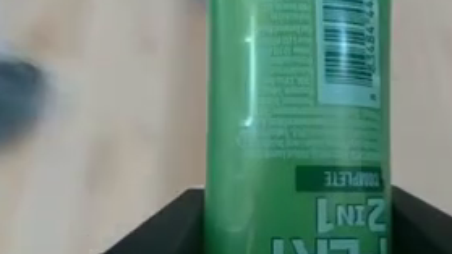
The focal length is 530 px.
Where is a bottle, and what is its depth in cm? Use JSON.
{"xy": [300, 130], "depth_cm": 9.0}
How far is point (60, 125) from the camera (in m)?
0.344
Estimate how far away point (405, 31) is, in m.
0.321
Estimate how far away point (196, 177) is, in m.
0.296
